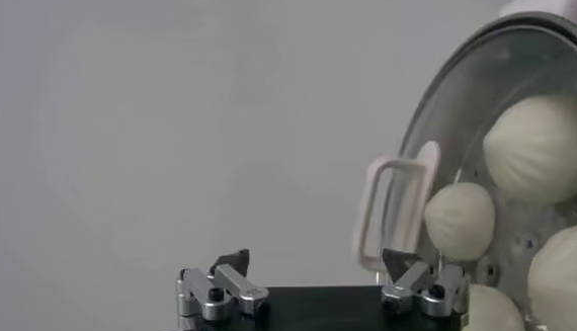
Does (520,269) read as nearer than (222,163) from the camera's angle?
Yes

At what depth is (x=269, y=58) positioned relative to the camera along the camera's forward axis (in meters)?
0.545

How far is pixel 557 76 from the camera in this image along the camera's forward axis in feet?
0.748

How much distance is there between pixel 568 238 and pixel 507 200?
12.0cm

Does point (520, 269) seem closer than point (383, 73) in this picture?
Yes

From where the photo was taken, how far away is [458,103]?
31.3cm

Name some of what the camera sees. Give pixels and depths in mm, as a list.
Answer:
- pot (539, 148): 212 mm

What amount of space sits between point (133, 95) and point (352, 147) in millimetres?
373

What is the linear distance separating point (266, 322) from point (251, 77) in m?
0.458

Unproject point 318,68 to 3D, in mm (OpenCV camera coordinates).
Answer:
(49, -158, 546)

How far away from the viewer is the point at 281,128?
55.5cm

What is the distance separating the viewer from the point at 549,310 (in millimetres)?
164

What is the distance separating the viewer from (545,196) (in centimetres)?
21.7

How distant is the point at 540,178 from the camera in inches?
8.39

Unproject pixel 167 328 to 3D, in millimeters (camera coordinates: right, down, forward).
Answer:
(-216, 291, 588)

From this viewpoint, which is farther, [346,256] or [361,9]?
[346,256]

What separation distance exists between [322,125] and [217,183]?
7.97 inches

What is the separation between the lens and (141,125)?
559 mm
